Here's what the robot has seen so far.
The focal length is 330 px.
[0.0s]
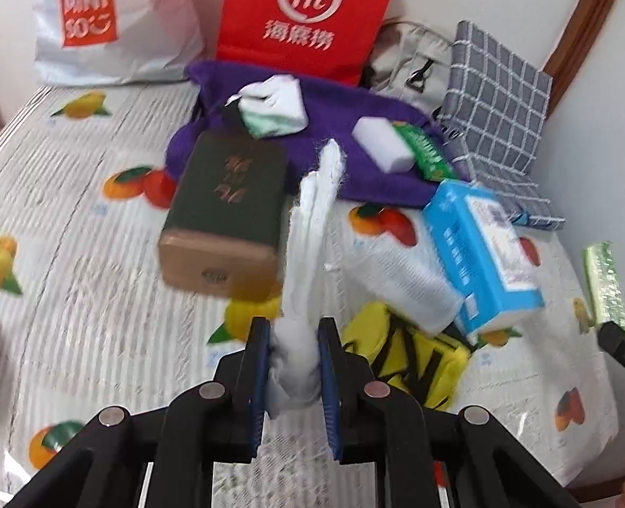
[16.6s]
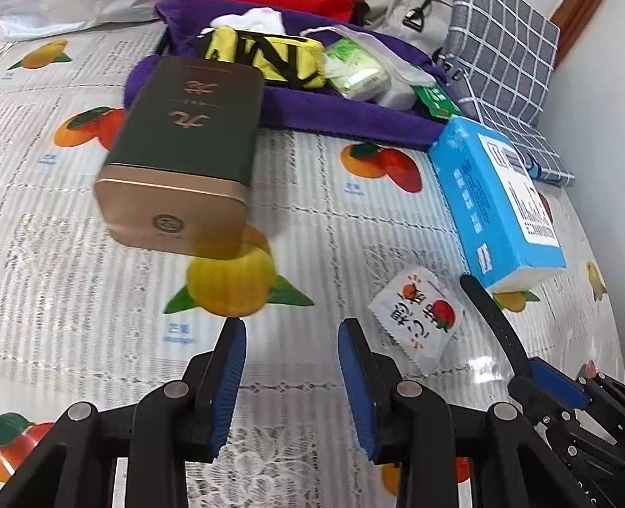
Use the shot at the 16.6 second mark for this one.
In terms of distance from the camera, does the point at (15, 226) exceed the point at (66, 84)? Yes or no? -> No
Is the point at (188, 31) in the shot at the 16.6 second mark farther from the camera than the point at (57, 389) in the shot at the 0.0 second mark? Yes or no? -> Yes
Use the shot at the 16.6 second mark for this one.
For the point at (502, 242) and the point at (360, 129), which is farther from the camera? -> The point at (360, 129)
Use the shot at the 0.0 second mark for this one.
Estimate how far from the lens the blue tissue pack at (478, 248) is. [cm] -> 28.5 cm
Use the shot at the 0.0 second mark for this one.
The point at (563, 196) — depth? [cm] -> 58.7 cm
